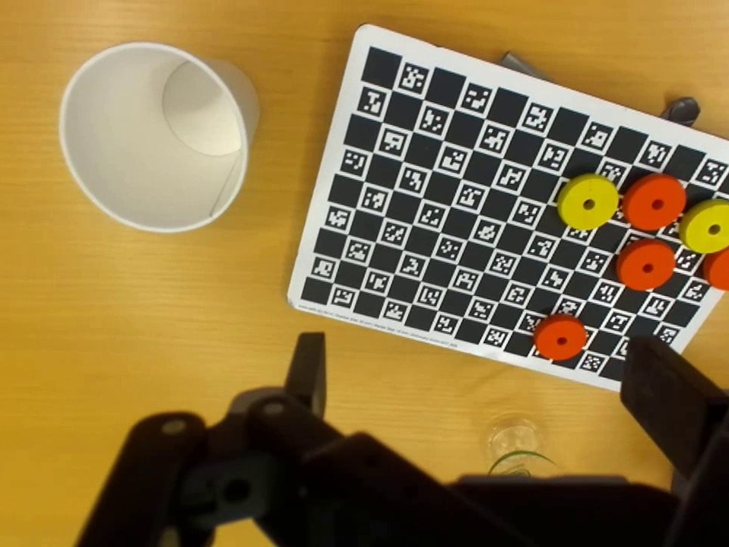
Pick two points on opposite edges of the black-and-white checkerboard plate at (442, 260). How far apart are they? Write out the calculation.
Real size ≈ 28.4 cm
Opposite edges: (321, 162), (708, 285)
Apparent size = sqrt((708 - 321)^2 + (285 - 162)^2) = 406 px
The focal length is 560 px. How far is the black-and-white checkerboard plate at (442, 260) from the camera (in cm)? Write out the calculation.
Depth = focal length * real size / apparent size = 560 * 28.4 / 406 = 39.2 cm
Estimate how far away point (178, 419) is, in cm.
10.8
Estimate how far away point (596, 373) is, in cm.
43.5
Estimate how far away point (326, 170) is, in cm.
36.1
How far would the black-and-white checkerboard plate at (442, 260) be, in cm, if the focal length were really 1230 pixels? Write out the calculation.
Depth = focal length * real size / apparent size = 1230 * 28.4 / 406 = 86.0 cm
